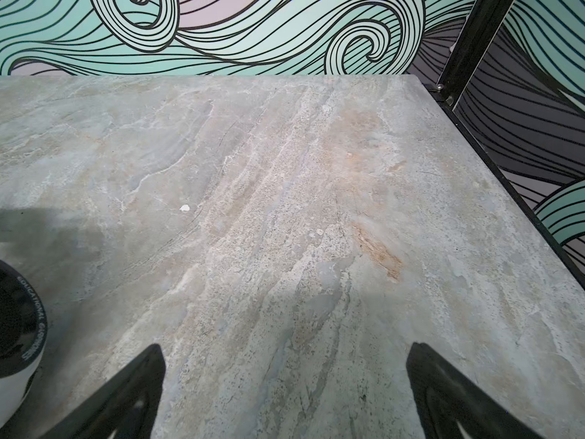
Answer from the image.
Judging by depth only, is the point at [312, 78] nearer to the viewer than the point at [407, 345]? Yes or no? No.
Give me the depth of the point at [393, 159]. Approx. 27.4 cm.
camera to the point at [342, 206] distance pls Approx. 23.1 cm.
How much more distant than the point at [250, 299] is the point at [95, 183]? Approx. 5.7 cm.
